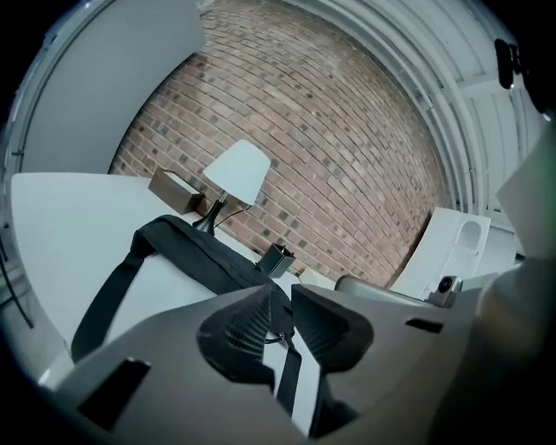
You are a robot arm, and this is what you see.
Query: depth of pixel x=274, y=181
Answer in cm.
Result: around 60.2 centimetres
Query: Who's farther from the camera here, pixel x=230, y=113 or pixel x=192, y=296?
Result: pixel x=230, y=113
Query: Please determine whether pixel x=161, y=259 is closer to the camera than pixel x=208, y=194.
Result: yes
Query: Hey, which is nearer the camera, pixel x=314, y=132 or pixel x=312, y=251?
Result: pixel x=314, y=132
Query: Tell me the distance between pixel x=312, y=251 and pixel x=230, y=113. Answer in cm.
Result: around 82.7 centimetres
